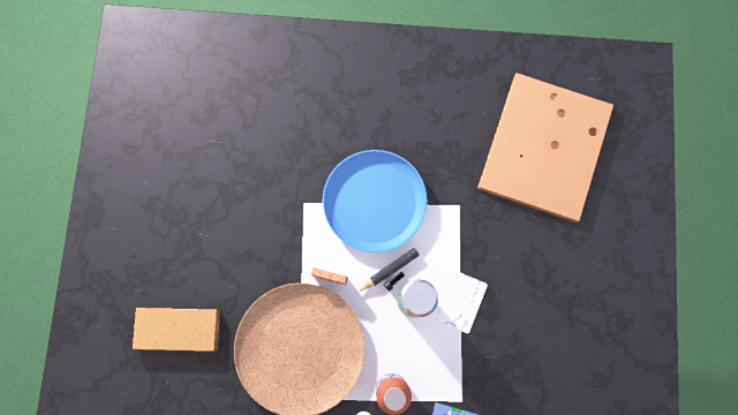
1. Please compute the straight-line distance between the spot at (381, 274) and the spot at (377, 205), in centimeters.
11.6 cm.
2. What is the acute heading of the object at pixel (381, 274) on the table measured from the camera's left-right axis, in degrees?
34 degrees.
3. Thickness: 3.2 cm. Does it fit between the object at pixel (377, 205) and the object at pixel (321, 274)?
Yes.
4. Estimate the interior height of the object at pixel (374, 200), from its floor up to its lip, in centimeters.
1.6 cm.
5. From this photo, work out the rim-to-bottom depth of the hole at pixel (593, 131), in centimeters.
0.9 cm.
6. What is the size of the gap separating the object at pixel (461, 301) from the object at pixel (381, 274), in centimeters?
6.6 cm.
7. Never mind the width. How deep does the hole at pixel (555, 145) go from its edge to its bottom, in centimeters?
0.8 cm.
